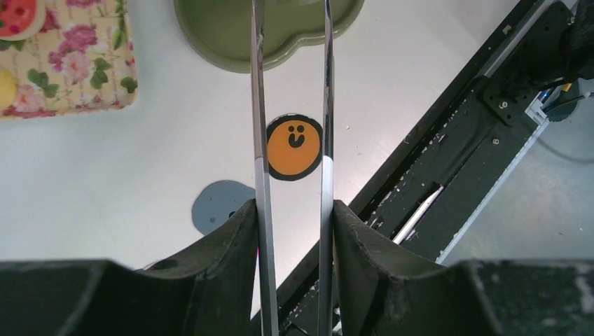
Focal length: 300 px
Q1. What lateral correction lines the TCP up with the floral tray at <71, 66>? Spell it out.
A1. Left: twenty-six centimetres.

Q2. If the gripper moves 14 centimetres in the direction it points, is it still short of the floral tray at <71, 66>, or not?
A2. Yep.

